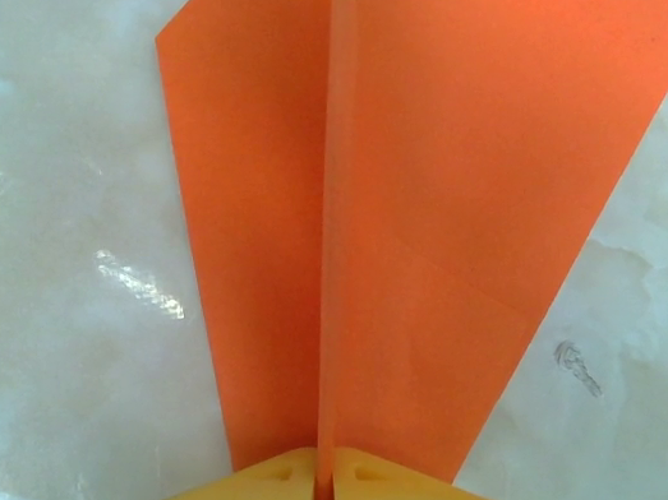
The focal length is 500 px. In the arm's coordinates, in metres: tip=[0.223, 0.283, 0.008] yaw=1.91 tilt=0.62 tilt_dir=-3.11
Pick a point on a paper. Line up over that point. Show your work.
Paper: pixel (451, 163)
Spot straight below the gripper: (326, 470)
Gap right in the image ~ 0.026 m
Gap up in the image ~ 0.060 m
Image right, in the arm's axes = (cos(yaw), sin(yaw)) = (cos(1.91), sin(1.91)) = (-0.333, 0.943)
Image up, in the arm's axes = (-sin(yaw), cos(yaw)) = (-0.943, -0.333)
Move = gap right * image right + gap up * image up = 0.026 * (-0.333, 0.943) + 0.060 * (-0.943, -0.333) = (-0.065, 0.005) m
New position = tip + move = (0.223, 0.283) + (-0.065, 0.005) = (0.158, 0.288) m
Length of the move = sqrt((-0.065)**2 + 0.005**2) = 0.065 m
Lined up already (within 0.02 m)? 0.065 >= 0.02, so no
